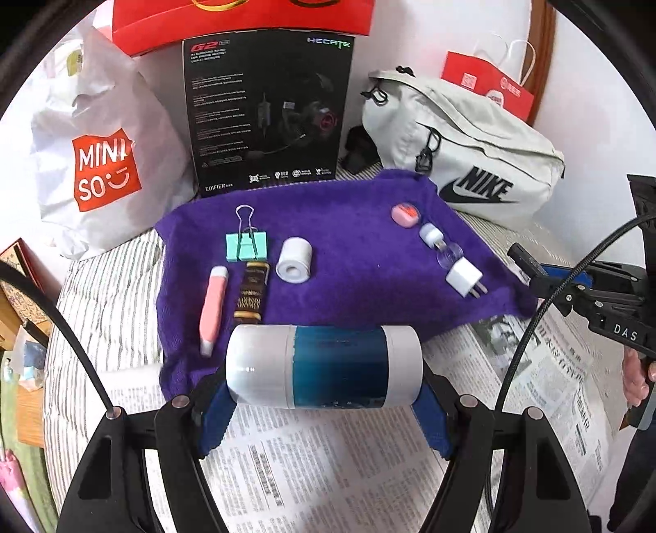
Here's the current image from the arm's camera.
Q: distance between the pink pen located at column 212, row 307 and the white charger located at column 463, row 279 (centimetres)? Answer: 23.7 cm
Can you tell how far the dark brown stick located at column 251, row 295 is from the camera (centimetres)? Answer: 20.7 cm
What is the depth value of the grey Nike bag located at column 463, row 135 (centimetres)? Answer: 28.1 cm
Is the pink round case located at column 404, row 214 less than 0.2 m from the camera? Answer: no
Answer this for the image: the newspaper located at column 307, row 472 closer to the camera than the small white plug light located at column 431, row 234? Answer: yes
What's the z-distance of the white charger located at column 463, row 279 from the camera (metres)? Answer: 0.227 m
